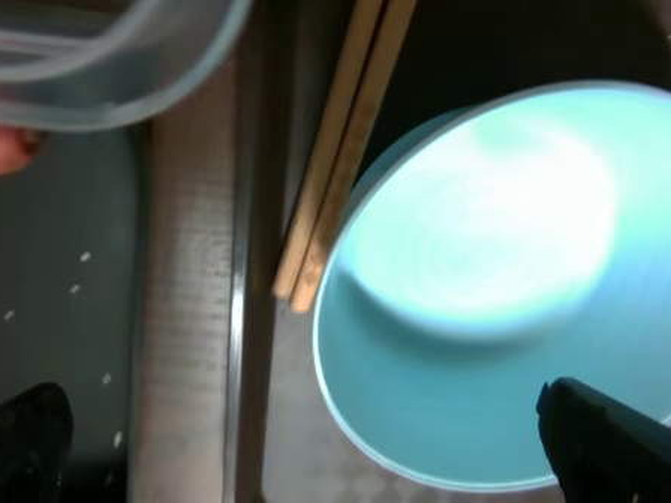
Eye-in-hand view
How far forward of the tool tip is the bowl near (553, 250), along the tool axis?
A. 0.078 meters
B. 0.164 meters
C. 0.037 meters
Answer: A. 0.078 meters
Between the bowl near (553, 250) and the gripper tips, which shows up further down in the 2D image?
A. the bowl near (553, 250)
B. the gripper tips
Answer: B. the gripper tips
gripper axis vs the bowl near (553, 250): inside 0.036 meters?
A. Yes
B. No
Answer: B. No
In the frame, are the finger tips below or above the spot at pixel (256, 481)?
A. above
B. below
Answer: A. above
